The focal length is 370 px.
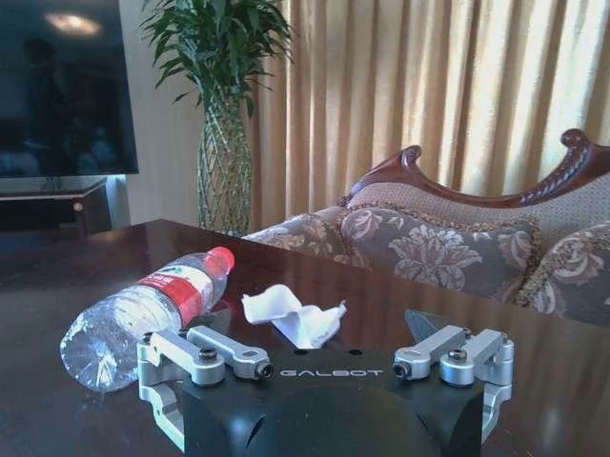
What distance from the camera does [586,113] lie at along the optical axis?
5.330 feet

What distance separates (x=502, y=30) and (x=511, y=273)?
122.7 cm

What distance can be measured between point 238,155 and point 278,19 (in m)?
0.71

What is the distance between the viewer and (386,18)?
6.707 feet

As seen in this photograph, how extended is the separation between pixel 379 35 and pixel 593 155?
1.30 meters

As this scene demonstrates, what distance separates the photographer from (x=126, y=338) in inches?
10.05

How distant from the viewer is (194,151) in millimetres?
2807

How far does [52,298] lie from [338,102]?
7.087 feet

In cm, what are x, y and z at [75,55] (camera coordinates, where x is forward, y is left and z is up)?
(198.1, 121.0, 94.0)

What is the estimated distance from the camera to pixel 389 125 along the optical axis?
2.18 metres

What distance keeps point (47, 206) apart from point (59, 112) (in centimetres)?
51.8

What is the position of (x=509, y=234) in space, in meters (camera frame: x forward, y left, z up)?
(1.244, -0.698, -0.014)

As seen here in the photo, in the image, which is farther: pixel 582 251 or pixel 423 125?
pixel 423 125

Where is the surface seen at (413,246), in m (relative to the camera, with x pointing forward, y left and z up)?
(1.370, -0.411, -0.057)

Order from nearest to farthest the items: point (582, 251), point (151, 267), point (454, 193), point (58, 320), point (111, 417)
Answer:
1. point (111, 417)
2. point (58, 320)
3. point (151, 267)
4. point (582, 251)
5. point (454, 193)

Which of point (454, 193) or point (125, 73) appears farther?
point (125, 73)

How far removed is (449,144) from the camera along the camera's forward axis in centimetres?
199.2

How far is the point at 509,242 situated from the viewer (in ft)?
4.05

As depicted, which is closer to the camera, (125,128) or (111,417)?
(111,417)

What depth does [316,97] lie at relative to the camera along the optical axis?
2376mm

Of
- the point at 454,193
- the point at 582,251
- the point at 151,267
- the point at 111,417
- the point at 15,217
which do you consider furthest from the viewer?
the point at 15,217

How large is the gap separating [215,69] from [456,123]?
126.7 cm

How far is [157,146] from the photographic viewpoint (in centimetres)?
260.7
